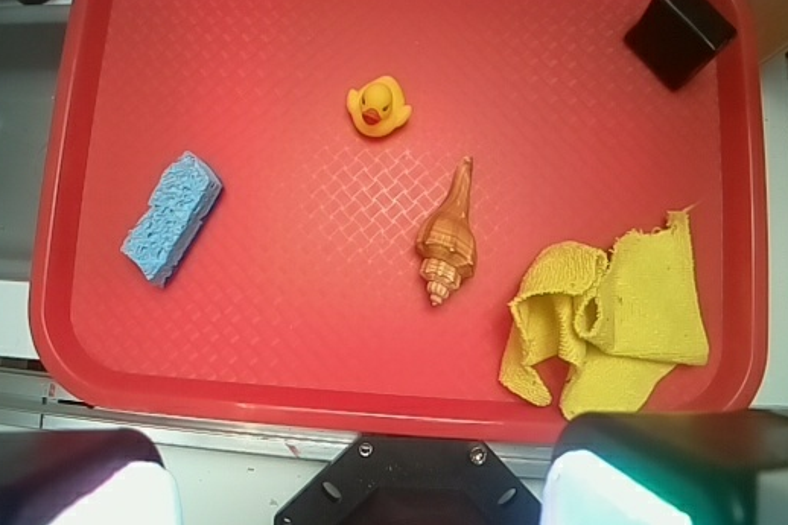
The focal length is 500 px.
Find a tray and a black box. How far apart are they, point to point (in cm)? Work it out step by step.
Tray: pixel (96, 136), depth ≈ 30.8 cm
Black box: pixel (680, 32), depth ≈ 25.8 cm
Difference in the image plane ≈ 34.2 cm
Depth difference = 30.8 − 25.8 = 5.0 cm
Straight-line distance = √(difference in the image plane² + depth difference²) = √(34.2² + 5.0²) = 34.6 cm
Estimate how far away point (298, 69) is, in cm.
30.5
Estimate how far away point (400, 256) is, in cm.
29.2
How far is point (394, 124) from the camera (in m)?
0.287
